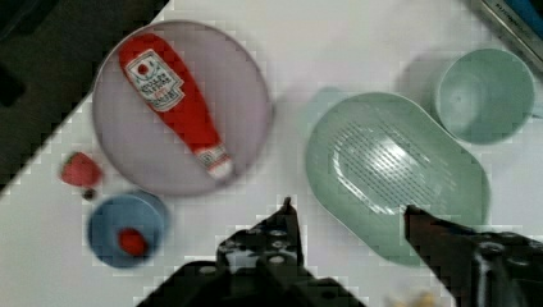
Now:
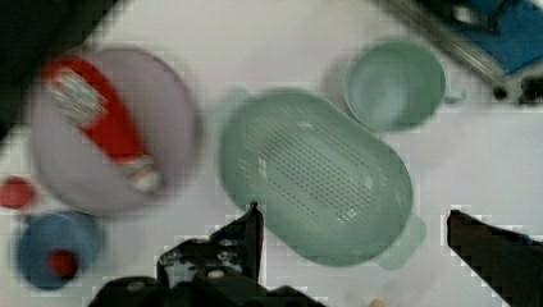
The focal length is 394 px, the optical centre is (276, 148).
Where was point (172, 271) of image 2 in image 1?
on the gripper
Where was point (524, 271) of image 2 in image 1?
on the gripper
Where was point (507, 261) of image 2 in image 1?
on the gripper
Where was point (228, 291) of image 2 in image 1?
on the gripper
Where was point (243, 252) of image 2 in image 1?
on the gripper
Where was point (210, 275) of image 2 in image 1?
on the gripper
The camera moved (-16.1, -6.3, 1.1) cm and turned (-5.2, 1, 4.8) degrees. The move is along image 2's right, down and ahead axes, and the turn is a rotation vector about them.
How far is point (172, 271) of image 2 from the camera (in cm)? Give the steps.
In image 1: it moves with the camera, so can't triangulate
Depth ≈ 10.6 cm
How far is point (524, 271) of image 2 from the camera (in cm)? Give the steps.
In image 1: it moves with the camera, so can't triangulate
Depth ≈ 12.1 cm
